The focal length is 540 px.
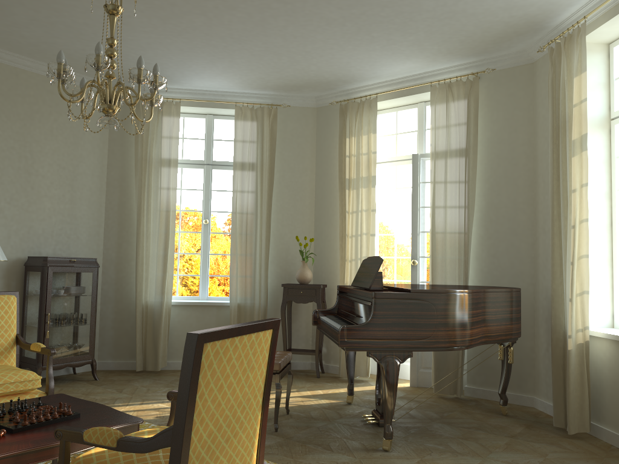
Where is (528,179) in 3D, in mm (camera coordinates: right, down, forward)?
(2236, -541, 5486)

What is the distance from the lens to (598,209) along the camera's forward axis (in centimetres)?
472

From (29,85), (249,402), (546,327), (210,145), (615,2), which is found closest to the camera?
(249,402)

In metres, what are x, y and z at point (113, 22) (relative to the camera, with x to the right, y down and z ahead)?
(-1.19, -1.27, 3.25)

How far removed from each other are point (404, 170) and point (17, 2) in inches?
175

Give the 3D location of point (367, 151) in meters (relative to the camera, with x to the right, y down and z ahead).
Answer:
(0.71, -0.97, 6.49)

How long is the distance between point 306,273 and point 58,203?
121 inches

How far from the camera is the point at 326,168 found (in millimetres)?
7081

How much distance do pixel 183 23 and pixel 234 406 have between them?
4.04 m

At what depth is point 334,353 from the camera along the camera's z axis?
6801 millimetres

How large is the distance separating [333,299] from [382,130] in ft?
7.47

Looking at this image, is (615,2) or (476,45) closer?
(615,2)

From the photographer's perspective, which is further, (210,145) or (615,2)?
(210,145)

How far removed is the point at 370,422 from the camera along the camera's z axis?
4517mm

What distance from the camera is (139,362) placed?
6534mm

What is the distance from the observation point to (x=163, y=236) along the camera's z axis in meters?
6.67

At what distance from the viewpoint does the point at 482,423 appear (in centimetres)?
469

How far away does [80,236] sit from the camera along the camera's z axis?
21.5ft

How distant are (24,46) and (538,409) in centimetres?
643

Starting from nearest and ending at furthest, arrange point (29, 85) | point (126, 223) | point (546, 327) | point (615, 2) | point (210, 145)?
point (615, 2), point (546, 327), point (29, 85), point (126, 223), point (210, 145)

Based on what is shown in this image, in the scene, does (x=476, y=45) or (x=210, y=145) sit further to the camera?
(x=210, y=145)

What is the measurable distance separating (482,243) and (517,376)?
1397 mm

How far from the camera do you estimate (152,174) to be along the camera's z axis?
678 centimetres
